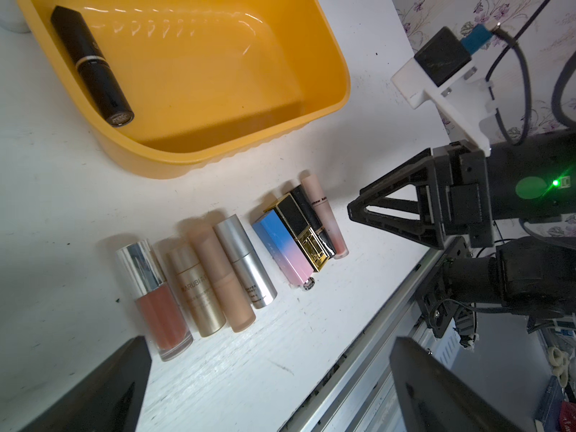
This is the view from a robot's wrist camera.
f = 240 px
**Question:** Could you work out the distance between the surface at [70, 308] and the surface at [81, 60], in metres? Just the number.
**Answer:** 0.152

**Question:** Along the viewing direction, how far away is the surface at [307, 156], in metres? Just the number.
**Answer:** 0.290

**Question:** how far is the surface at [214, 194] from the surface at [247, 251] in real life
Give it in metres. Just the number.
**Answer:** 0.058

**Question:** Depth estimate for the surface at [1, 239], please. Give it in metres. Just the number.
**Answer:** 0.132

